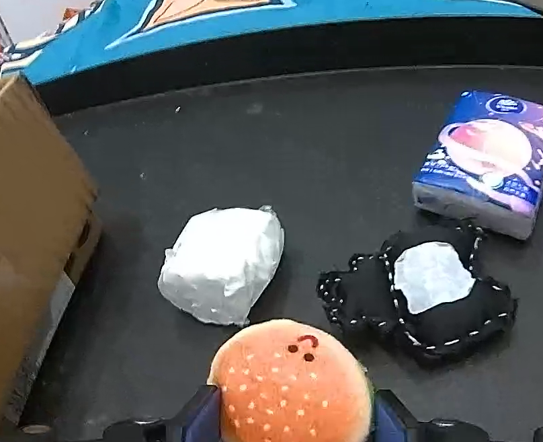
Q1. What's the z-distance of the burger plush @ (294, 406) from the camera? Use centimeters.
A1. 11.8 cm

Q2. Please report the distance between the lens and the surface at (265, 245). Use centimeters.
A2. 18.8 cm

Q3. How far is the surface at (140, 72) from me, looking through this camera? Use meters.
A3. 0.326 m

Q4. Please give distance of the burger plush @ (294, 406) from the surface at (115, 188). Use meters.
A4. 0.193 m

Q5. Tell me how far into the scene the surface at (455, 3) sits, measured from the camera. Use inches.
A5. 13.3 in

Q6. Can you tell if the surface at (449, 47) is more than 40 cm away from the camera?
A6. no

